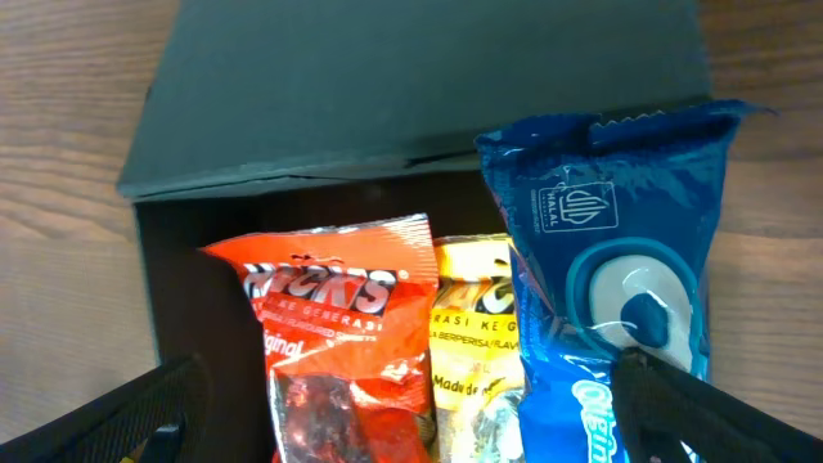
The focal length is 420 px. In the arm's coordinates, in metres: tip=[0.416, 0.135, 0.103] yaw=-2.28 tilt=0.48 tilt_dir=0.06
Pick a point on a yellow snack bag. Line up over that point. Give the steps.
Yellow snack bag: pixel (472, 327)
Spot straight below the gripper: (465, 310)
Offset right in the picture ~ 0.003 m
Offset up in the picture ~ -0.005 m
Picture right, in the arm's axes = (cos(yaw), sin(yaw)) = (cos(-2.28), sin(-2.28)) = (-0.651, -0.759)
Picture up, in the arm's axes = (-sin(yaw), cos(yaw)) = (0.759, -0.651)
Move = offset right * picture right + offset up * picture up = 0.003 * (-0.651, -0.759) + (-0.005) * (0.759, -0.651) = (-0.006, 0.001) m
New position = tip + move = (0.416, 0.135) + (-0.006, 0.001) = (0.410, 0.136) m
Distance to move = sqrt((-0.006)**2 + 0.001**2) = 0.006 m
Lined up to begin with (within 0.02 m)? 0.006 < 0.02, so yes
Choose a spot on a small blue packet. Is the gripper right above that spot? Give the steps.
Small blue packet: pixel (607, 188)
Spot straight below the gripper: (465, 310)
Offset right in the picture ~ 0.041 m
Offset up in the picture ~ 0.044 m
Picture right, in the arm's axes = (cos(yaw), sin(yaw)) = (cos(-2.28), sin(-2.28)) = (-0.651, -0.759)
Picture up, in the arm's axes = (-sin(yaw), cos(yaw)) = (0.759, -0.651)
Move = offset right * picture right + offset up * picture up = 0.041 * (-0.651, -0.759) + 0.044 * (0.759, -0.651) = (0.007, -0.060) m
New position = tip + move = (0.416, 0.135) + (0.007, -0.060) = (0.423, 0.075) m
Distance to move = sqrt(0.007**2 + (-0.060)**2) = 0.060 m
Lined up (within 0.02 m)? 0.060 >= 0.02, so no
